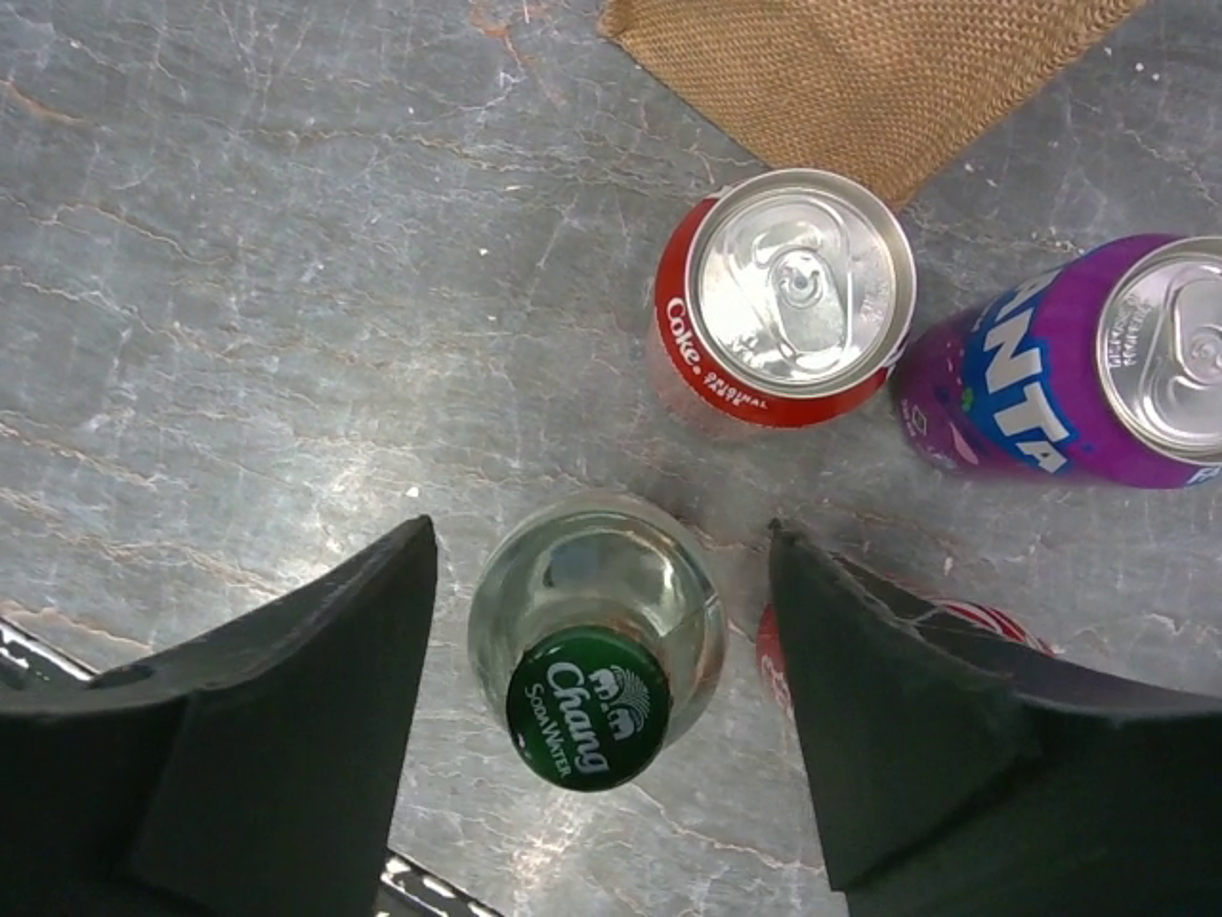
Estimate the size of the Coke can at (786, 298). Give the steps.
Actual size ~ 6.1 cm
Opposite edges: (655, 315), (915, 283)
Size in pixels = sqrt((915 - 655)**2 + (315 - 283)**2) = 262 px
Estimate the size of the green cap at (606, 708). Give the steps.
Actual size ~ 2.6 cm
Opposite edges: (506, 708), (669, 708)
Size in pixels = 669 - 506 = 163 px
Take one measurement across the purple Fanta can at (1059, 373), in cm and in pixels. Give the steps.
Actual size ~ 5.7 cm
Opposite edges: (1059, 268), (1059, 480)
Size in pixels = 480 - 268 = 212 px
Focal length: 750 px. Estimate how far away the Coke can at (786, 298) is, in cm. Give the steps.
Depth = focal length * actual size / size in pixels = 750 * 6.1 / 262 = 17.5 cm
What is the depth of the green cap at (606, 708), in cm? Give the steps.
Depth = focal length * actual size / size in pixels = 750 * 2.6 / 163 = 12.0 cm
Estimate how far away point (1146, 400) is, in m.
0.174
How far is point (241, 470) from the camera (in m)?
0.287
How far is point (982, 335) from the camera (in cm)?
21.9
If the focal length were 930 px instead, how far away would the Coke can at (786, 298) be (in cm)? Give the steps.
Depth = focal length * actual size / size in pixels = 930 * 6.1 / 262 = 21.7 cm
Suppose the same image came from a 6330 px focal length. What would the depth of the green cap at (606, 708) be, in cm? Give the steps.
Depth = focal length * actual size / size in pixels = 6330 * 2.6 / 163 = 101.0 cm
